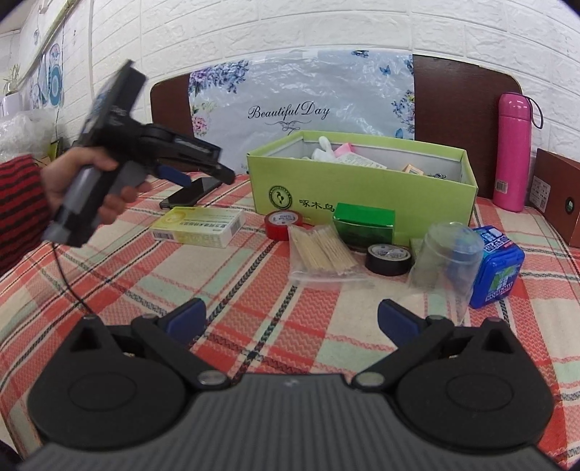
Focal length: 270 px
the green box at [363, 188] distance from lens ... 0.280 m.
